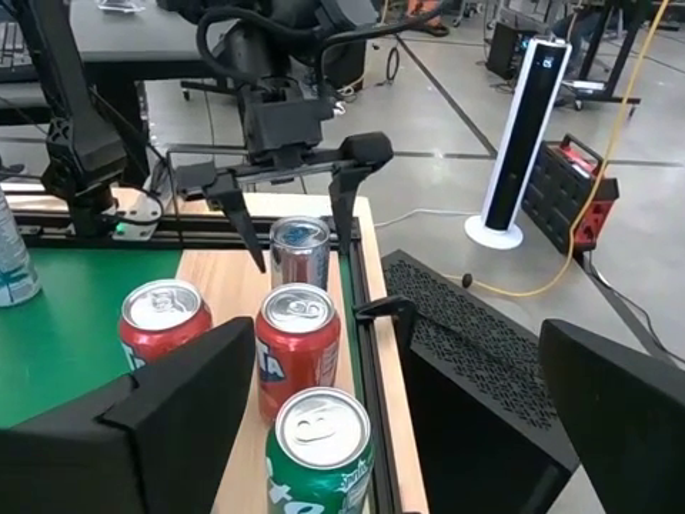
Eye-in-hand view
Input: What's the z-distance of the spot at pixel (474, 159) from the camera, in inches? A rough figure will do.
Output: ~124 inches
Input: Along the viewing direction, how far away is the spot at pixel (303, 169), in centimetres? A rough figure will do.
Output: ~41 centimetres
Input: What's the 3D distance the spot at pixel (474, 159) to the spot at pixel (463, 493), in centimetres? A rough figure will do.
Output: ~258 centimetres
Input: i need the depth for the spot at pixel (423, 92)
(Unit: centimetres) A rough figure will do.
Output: ~423 centimetres
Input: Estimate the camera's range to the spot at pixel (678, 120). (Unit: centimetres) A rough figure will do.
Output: ~413 centimetres
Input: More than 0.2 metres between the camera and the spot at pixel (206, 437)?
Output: no
